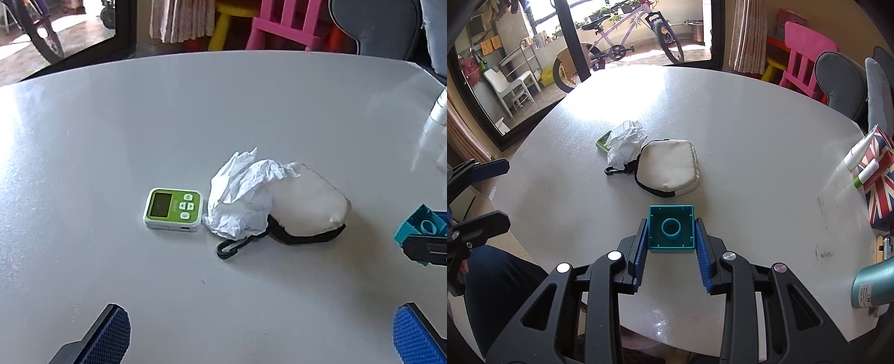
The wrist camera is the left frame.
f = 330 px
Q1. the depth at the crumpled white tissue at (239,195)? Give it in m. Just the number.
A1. 0.225

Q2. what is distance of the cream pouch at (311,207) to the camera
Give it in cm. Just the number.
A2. 26.4

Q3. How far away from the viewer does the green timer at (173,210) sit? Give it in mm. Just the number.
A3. 264

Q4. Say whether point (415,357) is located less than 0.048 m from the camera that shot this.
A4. No

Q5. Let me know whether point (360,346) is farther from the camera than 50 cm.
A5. No

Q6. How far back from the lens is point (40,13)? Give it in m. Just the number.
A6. 1.233

